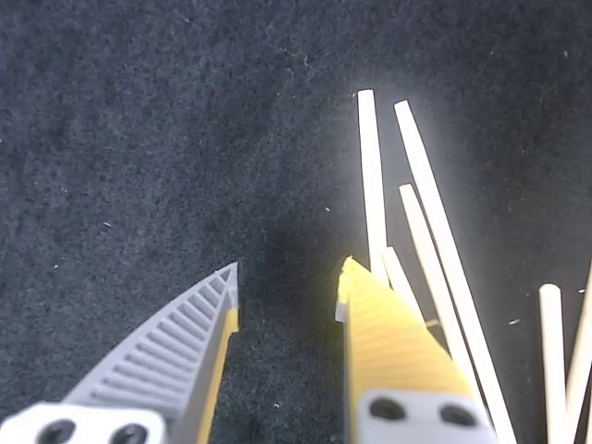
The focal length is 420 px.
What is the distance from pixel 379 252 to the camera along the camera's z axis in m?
0.14

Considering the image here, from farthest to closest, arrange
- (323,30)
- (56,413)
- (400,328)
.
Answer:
(323,30)
(400,328)
(56,413)

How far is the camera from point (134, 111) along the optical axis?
0.13m

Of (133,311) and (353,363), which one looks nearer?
(353,363)

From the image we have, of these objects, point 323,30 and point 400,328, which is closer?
point 400,328

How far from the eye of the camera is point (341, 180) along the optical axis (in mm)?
133

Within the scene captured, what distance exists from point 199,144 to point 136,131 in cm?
2.0

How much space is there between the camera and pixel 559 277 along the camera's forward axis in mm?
140

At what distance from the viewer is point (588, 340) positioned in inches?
5.63

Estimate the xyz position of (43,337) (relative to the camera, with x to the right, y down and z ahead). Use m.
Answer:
(-0.079, 0.040, 0.139)

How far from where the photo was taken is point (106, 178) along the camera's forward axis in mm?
132

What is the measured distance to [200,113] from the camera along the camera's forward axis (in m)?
0.13

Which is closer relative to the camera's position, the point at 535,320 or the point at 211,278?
the point at 211,278

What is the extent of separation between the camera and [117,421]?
7.0 centimetres

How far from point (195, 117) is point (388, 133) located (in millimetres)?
60

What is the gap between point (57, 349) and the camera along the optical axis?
13.9 cm

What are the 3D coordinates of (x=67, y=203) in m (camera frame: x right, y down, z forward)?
(-0.068, -0.004, 0.133)

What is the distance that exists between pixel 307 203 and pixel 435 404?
0.234 ft

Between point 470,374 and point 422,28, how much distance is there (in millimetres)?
113

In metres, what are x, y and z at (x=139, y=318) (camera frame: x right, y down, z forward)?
(-0.048, 0.033, 0.138)

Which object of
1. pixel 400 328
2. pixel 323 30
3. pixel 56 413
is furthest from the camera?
pixel 323 30

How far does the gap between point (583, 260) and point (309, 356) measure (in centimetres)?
9.6

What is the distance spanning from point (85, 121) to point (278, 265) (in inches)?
2.94
